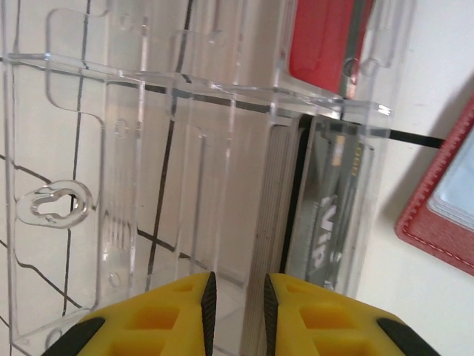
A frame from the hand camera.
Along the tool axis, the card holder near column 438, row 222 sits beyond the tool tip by 2.3 centimeters.
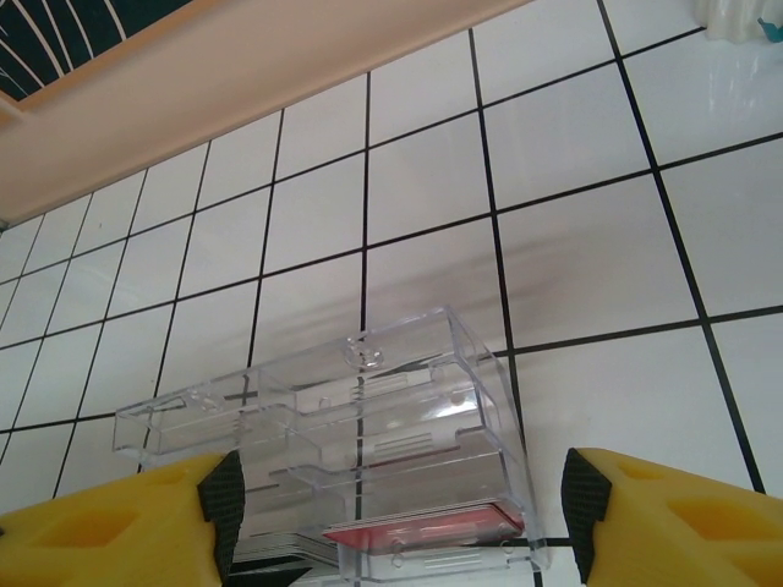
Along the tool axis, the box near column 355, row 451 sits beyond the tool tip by 15.9 centimeters.
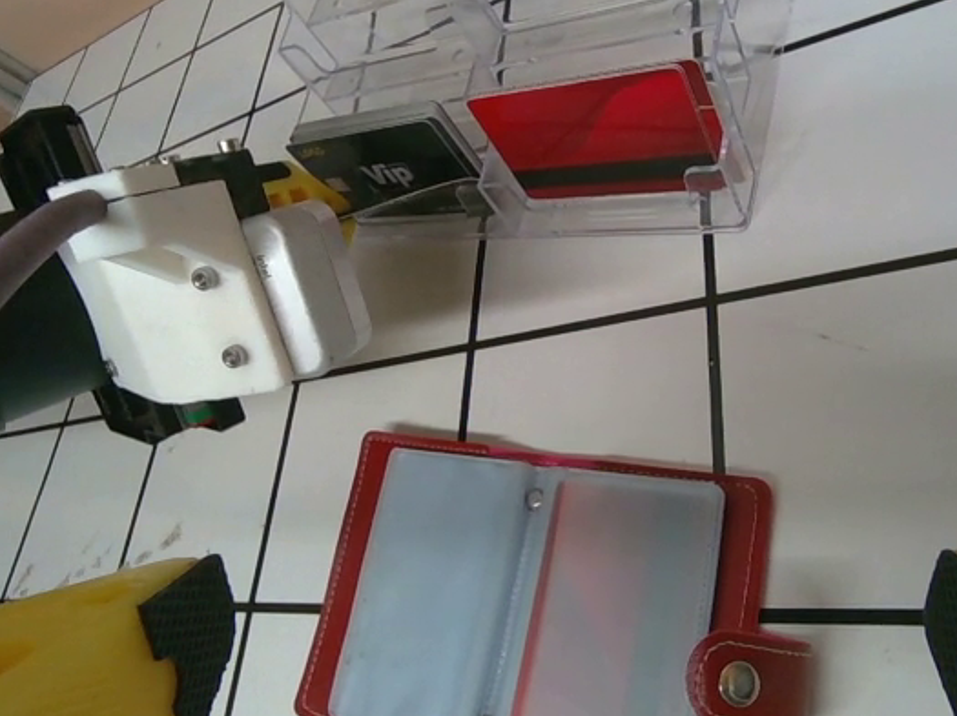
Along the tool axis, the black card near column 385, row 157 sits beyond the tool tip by 22.9 centimeters.
